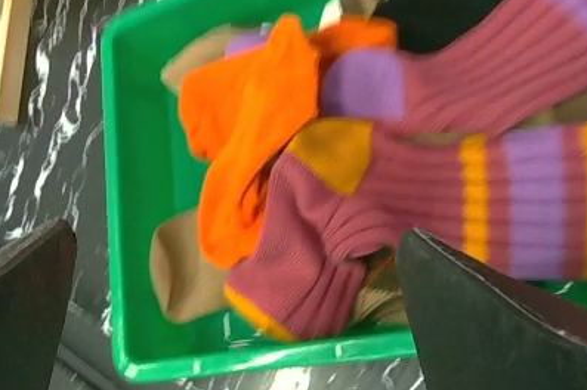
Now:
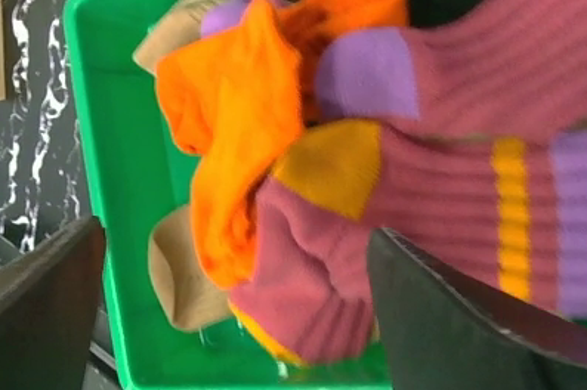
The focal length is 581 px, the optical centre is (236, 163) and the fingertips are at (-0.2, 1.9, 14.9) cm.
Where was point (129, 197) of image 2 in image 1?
[139, 196]
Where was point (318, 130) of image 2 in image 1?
[325, 121]
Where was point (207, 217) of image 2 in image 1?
[216, 203]
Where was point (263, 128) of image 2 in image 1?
[282, 112]
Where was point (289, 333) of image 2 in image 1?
[279, 309]
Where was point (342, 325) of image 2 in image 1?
[327, 302]
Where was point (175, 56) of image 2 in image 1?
[201, 71]
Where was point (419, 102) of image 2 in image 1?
[405, 106]
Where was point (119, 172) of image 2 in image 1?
[133, 173]
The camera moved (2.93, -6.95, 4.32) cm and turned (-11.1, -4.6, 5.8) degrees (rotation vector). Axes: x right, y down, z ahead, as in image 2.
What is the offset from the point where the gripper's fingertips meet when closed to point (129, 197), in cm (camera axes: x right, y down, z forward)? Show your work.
Match in image 1: (139, 196)
Lens distortion: small
With the camera's turn undone = (139, 196) rotated by (11.1, 4.6, -5.8) degrees = (184, 91)
Shift in y = 91 - 197 = -106 px
Pixels from centre = 91 - 163 = -72 px
Depth = (focal length * move down - pixels from centre * move ahead) / shift = (581 * (-6.95) - (-72) * 4.32) / (-106) = (-4037.95 - (-311.04)) / (-106) = -3726.91 / (-106) = 35.2 cm
Right of the camera = (x - centre x) * depth / focal length = (129 - 236) * 35.2 / 581 = -6.5 cm
Down from the camera = (y - centre y) * depth / focal length = (197 - 163) * 35.2 / 581 = 2.1 cm
Offset = (right, down, depth) - fingertips = (-6.5, 2.1, 35.2) - (-0.2, 1.9, 14.9) = (-6.3, 0.2, 20.3) cm
Between the fingers? no
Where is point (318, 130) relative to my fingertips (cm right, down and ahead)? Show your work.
Match in image 1: (325, 121)
Lens distortion: small
With the camera's turn undone = (325, 121) rotated by (11.1, 4.6, -5.8) degrees = (367, -9)
Shift in y = -9 - 130 = -139 px
Pixels from centre = -9 - 163 = -172 px
Depth = (focal length * move down - pixels from centre * move ahead) / shift = (581 * (-6.95) - (-172) * 4.32) / (-139) = (-4037.95 - (-743.04)) / (-139) = -3294.91 / (-139) = 23.7 cm
Right of the camera = (x - centre x) * depth / focal length = (318 - 236) * 23.7 / 581 = 3.3 cm
Down from the camera = (y - centre y) * depth / focal length = (130 - 163) * 23.7 / 581 = -1.3 cm
Offset = (right, down, depth) - fingertips = (3.3, -1.3, 23.7) - (-0.2, 1.9, 14.9) = (3.5, -3.2, 8.8) cm
Between the fingers? no
